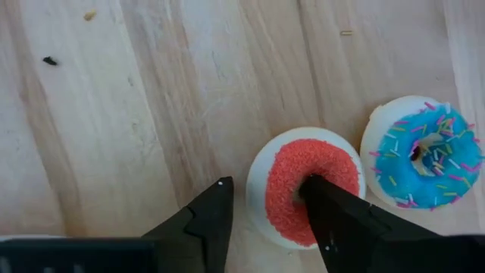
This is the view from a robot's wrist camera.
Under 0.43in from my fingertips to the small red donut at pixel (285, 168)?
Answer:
No.
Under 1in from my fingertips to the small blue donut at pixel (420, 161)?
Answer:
No.
